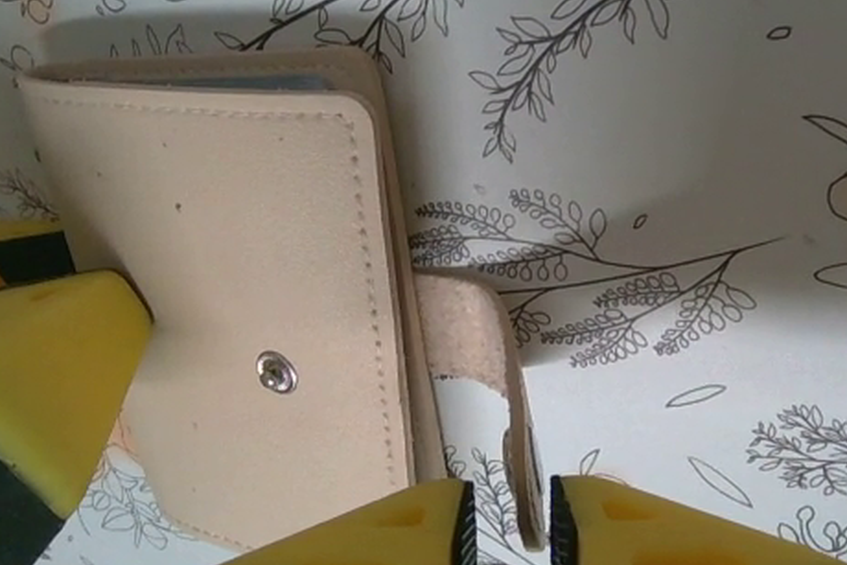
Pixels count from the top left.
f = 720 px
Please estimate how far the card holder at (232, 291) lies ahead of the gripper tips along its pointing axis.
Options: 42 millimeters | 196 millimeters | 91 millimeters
42 millimeters

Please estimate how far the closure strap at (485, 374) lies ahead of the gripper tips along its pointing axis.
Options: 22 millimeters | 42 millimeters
42 millimeters

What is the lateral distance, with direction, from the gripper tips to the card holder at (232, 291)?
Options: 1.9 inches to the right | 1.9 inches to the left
1.9 inches to the left

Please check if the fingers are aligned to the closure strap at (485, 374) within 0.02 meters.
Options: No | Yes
Yes

